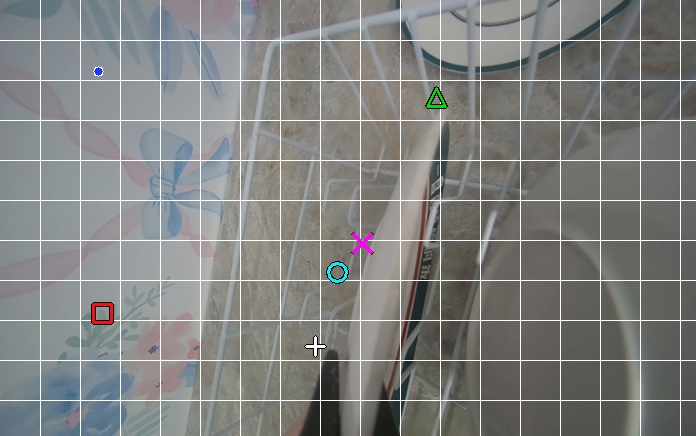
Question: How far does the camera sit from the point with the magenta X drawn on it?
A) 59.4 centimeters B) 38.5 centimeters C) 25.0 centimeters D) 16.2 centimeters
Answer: C)

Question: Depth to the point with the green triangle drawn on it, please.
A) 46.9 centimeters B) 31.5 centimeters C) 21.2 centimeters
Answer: C)

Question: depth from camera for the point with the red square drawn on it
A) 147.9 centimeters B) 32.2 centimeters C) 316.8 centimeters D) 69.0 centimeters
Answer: B)

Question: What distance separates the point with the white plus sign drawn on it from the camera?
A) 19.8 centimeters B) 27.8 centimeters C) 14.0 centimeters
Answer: B)

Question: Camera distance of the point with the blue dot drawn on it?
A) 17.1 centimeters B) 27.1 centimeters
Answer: B)

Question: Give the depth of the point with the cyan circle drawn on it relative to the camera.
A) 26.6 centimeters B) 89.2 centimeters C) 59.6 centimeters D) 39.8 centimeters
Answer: A)

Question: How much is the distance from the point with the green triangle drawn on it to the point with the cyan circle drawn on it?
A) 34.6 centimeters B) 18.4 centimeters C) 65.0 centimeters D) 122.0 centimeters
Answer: B)

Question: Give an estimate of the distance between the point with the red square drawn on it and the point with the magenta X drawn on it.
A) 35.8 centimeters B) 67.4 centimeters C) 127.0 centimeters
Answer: A)

